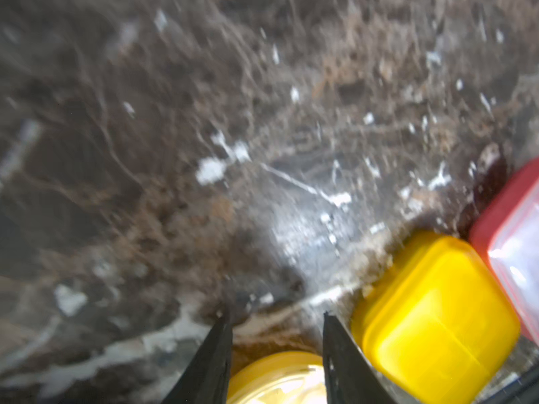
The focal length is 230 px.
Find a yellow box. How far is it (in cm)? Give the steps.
Pixel: (435, 324)
Edge pixels: (393, 381), (485, 265)
Span in pixels = √((485 - 393)² + (381 - 265)²) = 148 px
True span ≈ 6.9 cm
Distance = focal length · true span / span in pixels = 230 · 6.9 / 148 = 10.7 cm
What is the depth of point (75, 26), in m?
0.063
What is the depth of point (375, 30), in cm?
8.8
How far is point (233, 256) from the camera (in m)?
0.092
